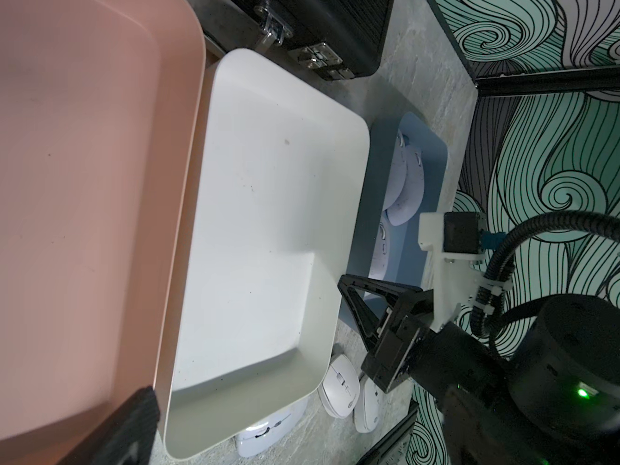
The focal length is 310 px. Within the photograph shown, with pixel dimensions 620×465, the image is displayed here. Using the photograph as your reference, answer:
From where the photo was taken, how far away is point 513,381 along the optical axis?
0.670 ft

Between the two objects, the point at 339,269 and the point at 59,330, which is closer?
the point at 59,330

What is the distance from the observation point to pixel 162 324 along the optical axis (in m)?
0.187

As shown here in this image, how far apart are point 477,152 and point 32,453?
0.837m

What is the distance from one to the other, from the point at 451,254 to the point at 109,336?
0.837 ft

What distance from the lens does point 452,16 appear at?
1.764 feet

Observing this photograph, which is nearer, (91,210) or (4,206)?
(4,206)

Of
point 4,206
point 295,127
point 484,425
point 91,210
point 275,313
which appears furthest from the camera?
point 275,313

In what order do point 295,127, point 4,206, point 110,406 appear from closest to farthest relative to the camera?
point 4,206, point 110,406, point 295,127

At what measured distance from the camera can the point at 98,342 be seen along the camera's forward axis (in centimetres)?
20.0

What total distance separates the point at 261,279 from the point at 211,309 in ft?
0.176

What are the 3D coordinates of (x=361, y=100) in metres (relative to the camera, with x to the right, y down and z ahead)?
(0.060, -0.146, 0.366)

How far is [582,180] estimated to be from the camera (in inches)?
24.68

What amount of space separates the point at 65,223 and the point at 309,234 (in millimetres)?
210

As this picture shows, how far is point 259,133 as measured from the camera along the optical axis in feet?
0.844

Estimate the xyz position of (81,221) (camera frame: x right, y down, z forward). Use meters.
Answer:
(-0.135, -0.006, 0.179)

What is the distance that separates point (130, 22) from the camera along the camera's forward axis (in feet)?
0.573

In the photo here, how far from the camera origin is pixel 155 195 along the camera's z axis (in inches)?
7.56

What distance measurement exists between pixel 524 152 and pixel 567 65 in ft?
0.540

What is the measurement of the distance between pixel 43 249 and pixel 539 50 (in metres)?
0.788

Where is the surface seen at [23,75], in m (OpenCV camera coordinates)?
(-0.143, -0.074, 0.148)

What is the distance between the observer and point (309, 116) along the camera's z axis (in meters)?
0.289
